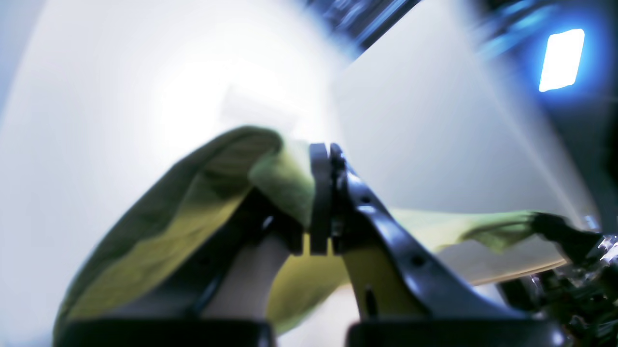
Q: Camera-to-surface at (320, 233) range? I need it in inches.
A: 3.8
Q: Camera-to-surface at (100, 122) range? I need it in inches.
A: 17.2
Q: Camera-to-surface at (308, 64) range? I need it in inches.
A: 42.9
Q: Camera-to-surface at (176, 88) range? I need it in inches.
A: 22.8
